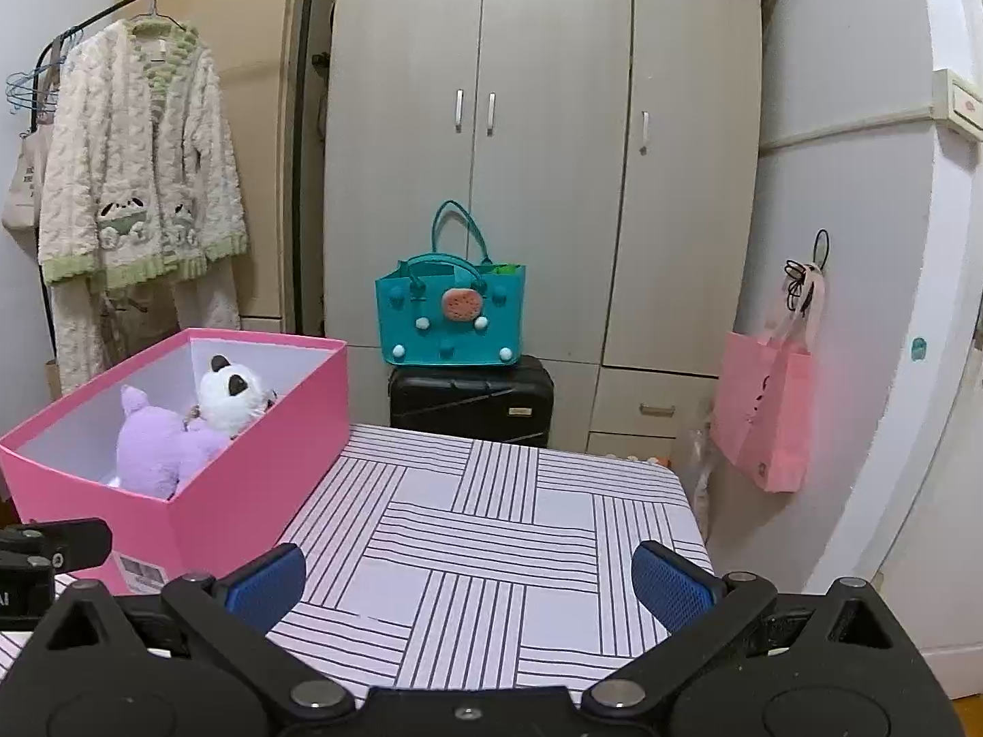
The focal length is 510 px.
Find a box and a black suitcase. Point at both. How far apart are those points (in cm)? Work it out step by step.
Box: pixel (237, 506), depth ≈ 31.1 cm
Black suitcase: pixel (506, 404), depth ≈ 106.8 cm
Difference across the image ≈ 26.2 cm
Depth difference = 106.8 - 31.1 = 75.7 cm
Straight-line distance = √(difference across the image² + depth difference²) = √(26.2² + 75.7²) = 80.1 cm
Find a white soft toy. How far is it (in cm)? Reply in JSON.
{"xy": [233, 398], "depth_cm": 40.6}
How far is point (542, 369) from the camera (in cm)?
114.1
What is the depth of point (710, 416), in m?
1.239
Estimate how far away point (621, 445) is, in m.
1.350
